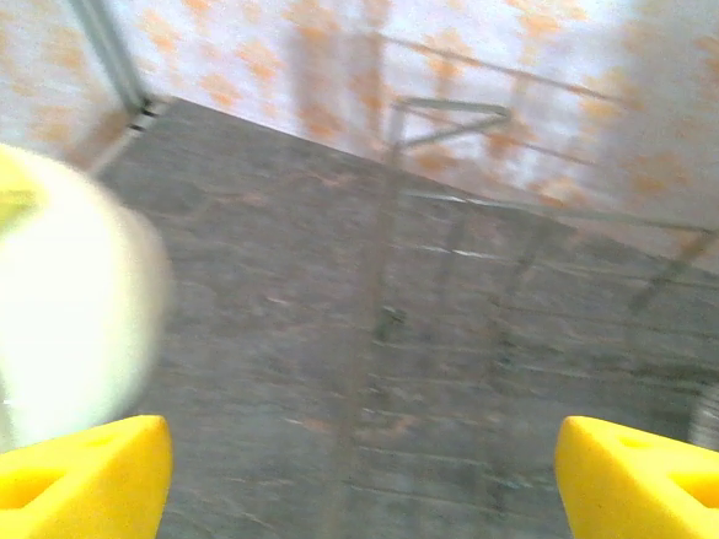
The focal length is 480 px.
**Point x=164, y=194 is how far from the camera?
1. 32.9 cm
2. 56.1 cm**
2.

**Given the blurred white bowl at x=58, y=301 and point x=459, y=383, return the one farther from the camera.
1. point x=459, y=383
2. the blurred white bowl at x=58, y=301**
1.

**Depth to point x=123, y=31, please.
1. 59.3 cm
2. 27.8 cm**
1.

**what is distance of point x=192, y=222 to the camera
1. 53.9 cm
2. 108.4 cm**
1.

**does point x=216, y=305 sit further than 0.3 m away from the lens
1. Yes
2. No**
1.

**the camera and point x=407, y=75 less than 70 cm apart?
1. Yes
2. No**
1.

